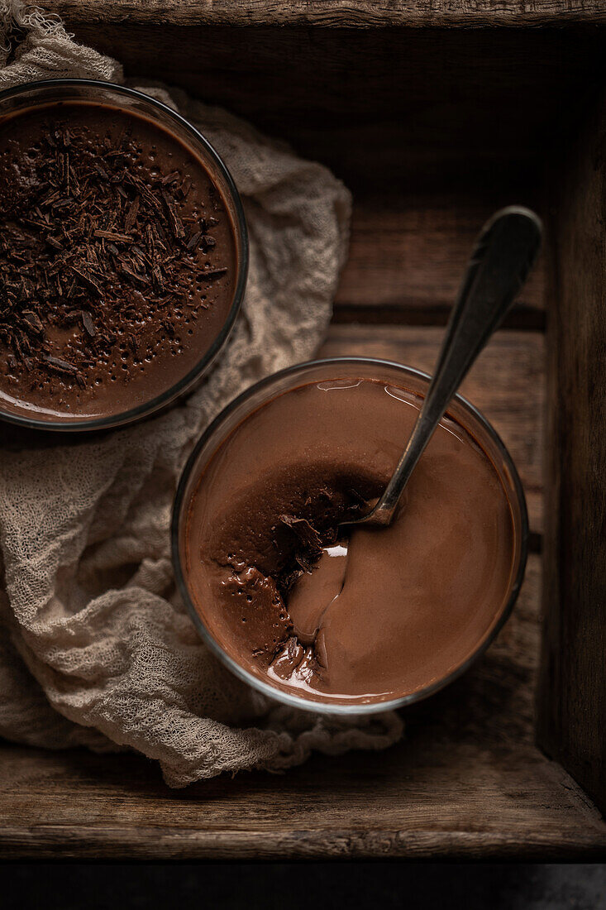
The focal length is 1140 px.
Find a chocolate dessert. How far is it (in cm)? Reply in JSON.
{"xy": [360, 576], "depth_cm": 32.2}
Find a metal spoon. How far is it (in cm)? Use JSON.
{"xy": [466, 331], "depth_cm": 27.2}
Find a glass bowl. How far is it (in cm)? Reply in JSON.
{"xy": [335, 374], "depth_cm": 33.2}
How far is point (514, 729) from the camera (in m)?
0.365
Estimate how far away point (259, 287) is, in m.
0.366
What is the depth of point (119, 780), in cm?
34.5
